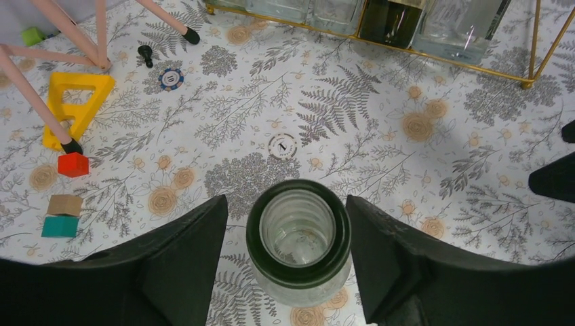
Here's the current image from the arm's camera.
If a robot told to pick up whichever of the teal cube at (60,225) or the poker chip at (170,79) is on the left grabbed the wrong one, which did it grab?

the poker chip

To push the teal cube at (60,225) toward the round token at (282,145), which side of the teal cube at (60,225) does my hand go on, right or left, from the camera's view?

left

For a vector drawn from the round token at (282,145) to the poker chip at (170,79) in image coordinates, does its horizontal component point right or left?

left

